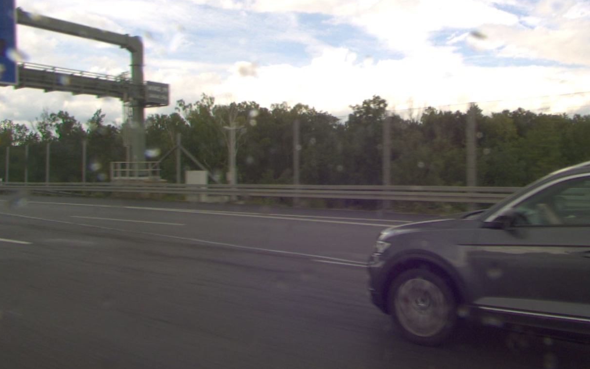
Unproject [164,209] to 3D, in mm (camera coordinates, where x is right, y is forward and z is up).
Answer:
(-5260, 20838, -955)

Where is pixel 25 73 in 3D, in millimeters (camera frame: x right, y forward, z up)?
(-13844, 27187, 5608)

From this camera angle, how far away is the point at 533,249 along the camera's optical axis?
333 cm

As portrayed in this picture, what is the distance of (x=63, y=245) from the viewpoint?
10.8 metres

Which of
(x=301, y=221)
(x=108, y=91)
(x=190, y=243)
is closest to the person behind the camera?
(x=190, y=243)

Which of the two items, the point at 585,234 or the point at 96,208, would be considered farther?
the point at 96,208

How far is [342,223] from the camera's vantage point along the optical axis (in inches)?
547

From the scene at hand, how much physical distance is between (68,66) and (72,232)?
1791 cm

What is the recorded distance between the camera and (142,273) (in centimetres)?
763

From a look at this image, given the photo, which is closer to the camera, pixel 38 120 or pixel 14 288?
pixel 14 288

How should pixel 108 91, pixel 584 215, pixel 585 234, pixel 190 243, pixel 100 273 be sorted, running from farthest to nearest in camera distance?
pixel 108 91 > pixel 190 243 > pixel 100 273 > pixel 584 215 > pixel 585 234

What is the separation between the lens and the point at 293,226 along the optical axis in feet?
44.5

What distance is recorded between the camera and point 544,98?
16113mm

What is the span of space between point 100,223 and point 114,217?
1841 mm

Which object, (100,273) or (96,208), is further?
(96,208)

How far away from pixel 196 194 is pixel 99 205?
230 inches

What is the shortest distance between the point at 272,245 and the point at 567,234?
7176mm

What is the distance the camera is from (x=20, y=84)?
27.2m

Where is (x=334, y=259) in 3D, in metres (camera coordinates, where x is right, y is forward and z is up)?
(0.69, 8.25, -1.23)

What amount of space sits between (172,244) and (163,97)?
2522 cm

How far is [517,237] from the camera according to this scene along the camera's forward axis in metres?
3.47

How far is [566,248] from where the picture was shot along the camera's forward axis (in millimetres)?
3240

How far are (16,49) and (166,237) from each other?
2071 cm
